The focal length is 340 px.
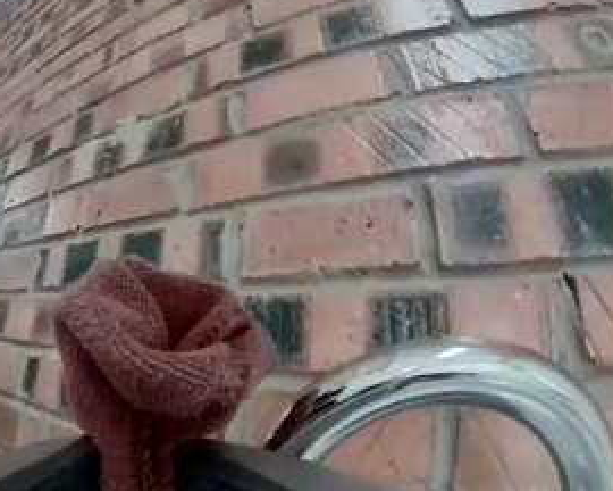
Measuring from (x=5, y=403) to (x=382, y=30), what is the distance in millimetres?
516

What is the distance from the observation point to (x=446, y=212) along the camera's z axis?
0.224 m

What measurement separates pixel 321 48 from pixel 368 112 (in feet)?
0.269

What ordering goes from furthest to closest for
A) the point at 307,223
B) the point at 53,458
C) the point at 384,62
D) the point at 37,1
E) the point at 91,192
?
the point at 37,1
the point at 91,192
the point at 384,62
the point at 307,223
the point at 53,458

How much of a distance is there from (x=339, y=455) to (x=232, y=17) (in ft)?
1.315

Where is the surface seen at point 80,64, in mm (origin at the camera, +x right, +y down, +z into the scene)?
(-310, -286, 407)

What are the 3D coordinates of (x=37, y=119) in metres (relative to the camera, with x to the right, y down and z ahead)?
(-0.390, -0.211, 0.400)

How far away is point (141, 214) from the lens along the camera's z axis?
0.279 m

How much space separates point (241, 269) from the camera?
0.240 metres

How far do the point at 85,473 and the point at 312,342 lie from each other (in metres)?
0.158

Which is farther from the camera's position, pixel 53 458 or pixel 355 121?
pixel 355 121

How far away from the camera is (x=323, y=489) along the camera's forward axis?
0.071m

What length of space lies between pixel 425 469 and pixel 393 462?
1.8cm

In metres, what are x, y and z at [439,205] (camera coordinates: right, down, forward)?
(0.082, -0.024, 0.226)

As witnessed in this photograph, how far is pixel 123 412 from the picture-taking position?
76mm

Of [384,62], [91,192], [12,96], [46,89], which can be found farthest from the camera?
[12,96]

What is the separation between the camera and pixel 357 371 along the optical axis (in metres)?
0.120

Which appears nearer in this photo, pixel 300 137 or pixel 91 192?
pixel 300 137

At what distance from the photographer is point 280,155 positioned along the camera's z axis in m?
0.263

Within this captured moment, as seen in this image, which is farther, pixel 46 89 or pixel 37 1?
pixel 37 1

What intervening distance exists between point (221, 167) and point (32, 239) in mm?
254

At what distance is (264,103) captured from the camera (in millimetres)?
284

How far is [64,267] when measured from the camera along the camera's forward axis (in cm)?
28.4
